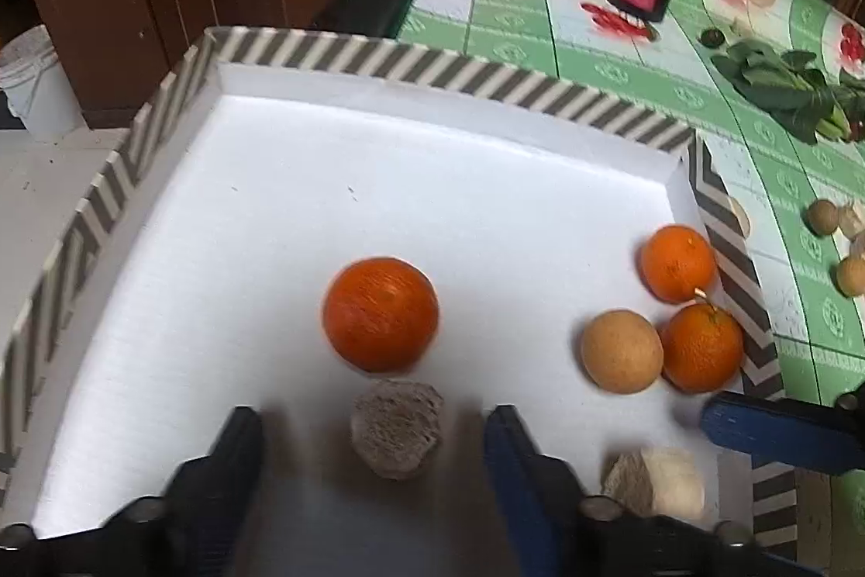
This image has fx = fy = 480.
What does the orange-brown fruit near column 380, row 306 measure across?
My estimate is 1.2 inches.
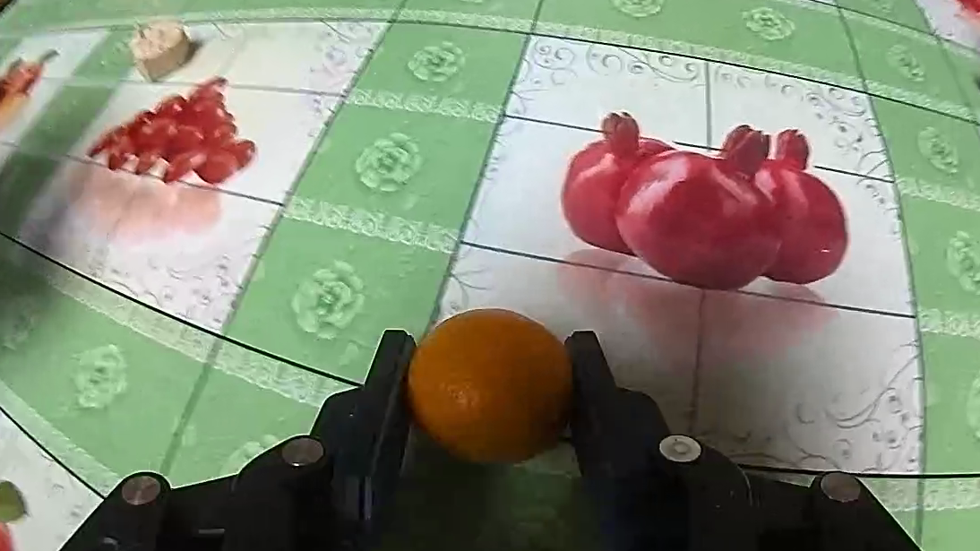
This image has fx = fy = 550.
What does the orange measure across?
My estimate is 1.2 inches.
